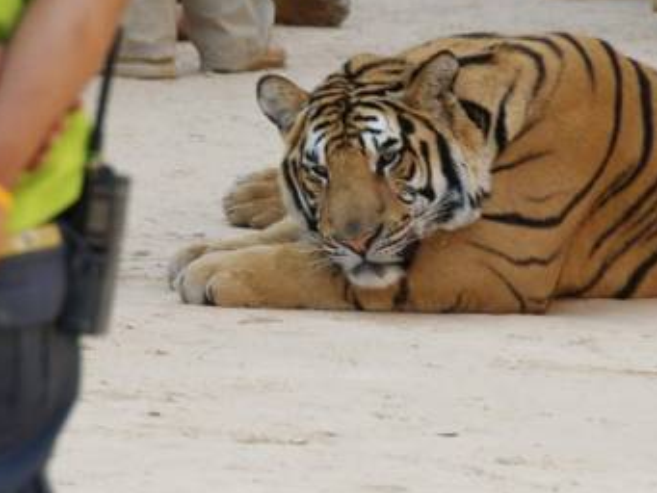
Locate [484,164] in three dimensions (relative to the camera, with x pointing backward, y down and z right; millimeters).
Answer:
(-11996, -184, 351)

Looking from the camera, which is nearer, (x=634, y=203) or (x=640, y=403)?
(x=640, y=403)

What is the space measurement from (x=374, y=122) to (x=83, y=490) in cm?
377

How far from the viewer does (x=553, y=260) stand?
40.0 ft

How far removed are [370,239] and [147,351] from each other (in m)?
1.21

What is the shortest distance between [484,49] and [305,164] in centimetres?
58

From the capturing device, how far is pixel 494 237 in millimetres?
12059

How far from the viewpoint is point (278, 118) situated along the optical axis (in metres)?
12.4

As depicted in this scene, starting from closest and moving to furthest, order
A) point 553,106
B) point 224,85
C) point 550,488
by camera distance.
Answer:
1. point 550,488
2. point 553,106
3. point 224,85

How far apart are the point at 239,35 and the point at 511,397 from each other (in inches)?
315

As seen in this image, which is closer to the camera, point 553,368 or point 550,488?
point 550,488

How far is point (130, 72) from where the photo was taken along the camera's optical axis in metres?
17.7

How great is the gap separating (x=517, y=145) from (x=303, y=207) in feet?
1.68

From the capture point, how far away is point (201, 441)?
9.05 m

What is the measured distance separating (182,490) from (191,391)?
157cm

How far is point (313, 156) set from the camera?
1200 cm

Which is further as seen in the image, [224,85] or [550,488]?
[224,85]

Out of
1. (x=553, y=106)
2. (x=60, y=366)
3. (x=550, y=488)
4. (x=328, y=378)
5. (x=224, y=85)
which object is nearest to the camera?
(x=60, y=366)

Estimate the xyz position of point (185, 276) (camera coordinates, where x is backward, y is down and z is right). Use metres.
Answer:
(-12.01, 0.07, -0.32)

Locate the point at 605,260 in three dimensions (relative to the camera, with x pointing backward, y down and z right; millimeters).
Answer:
(-12627, 34, 657)

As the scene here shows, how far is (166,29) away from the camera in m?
17.7

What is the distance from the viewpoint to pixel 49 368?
15.3 feet

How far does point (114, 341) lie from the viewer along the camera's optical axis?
35.4 ft
